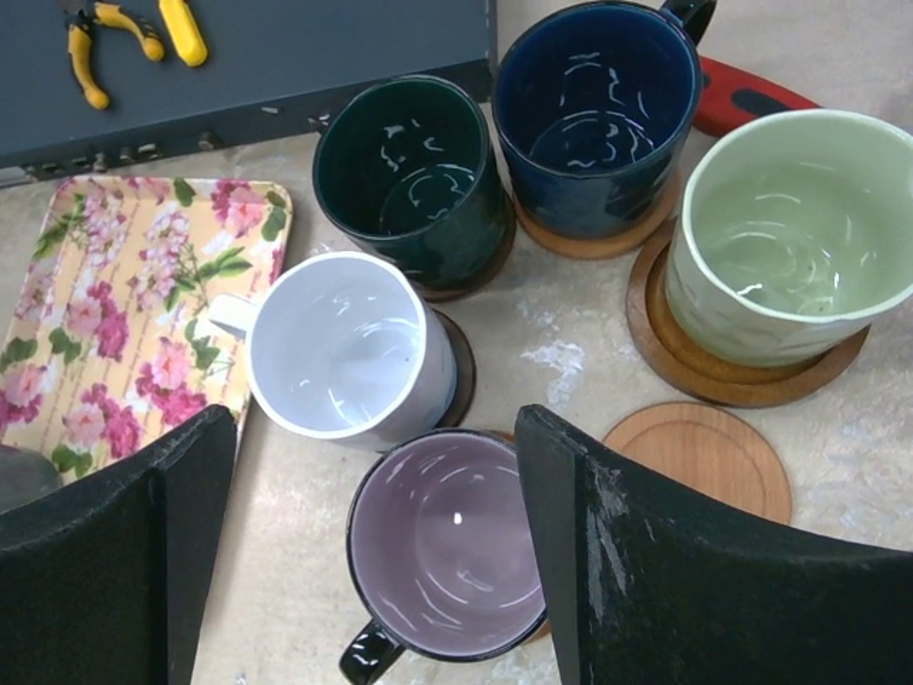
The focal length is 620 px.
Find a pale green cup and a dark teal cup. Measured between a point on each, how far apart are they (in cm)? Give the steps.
Pale green cup: at (825, 217), depth ≈ 27.5 cm
Dark teal cup: at (408, 191), depth ≈ 36.7 cm
Difference in the image plane ≈ 18.7 cm
Depth difference = 36.7 − 27.5 = 9.2 cm
Total distance = √(difference in the image plane² + depth difference²) = √(18.7² + 9.2²) = 20.8 cm
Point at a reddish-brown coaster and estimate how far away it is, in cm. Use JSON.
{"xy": [728, 384], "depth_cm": 30.2}
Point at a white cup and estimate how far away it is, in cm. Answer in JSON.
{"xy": [350, 353], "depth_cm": 36.8}
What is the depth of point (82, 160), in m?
0.466
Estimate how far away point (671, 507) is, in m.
0.085
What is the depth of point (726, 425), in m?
0.302
